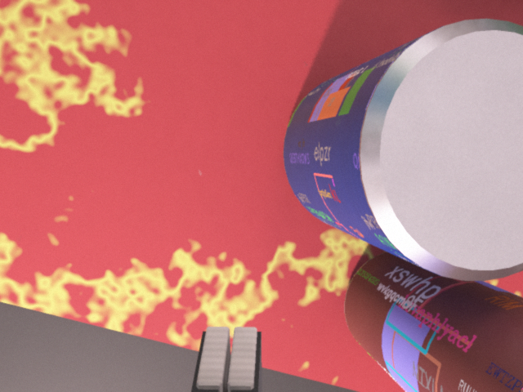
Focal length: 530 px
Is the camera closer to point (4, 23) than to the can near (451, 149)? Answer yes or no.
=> No.
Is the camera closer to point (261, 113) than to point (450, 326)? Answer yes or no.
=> No.
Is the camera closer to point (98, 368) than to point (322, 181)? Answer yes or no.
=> No.
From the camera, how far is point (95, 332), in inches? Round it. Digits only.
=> 9
